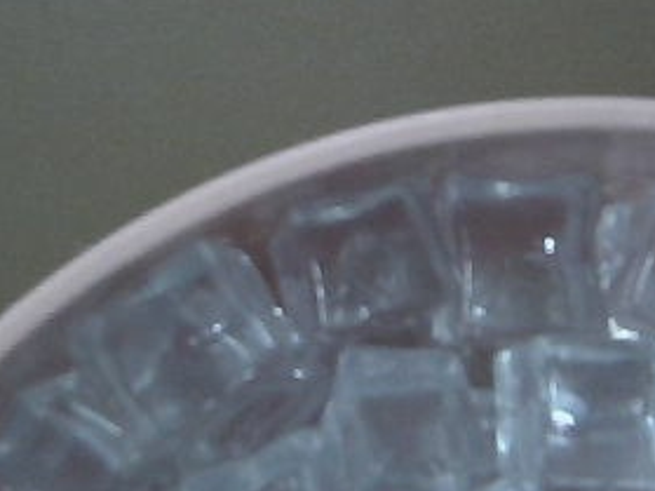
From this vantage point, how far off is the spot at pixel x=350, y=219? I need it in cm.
17.4 cm.
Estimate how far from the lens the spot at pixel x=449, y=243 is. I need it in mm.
174 mm.
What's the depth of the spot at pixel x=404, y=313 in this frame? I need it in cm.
17.3 cm.
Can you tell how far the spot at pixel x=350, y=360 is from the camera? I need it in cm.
17.2 cm.
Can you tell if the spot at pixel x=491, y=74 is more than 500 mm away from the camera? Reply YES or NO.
NO.
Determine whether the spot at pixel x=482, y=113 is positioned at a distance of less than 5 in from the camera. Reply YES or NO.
NO.
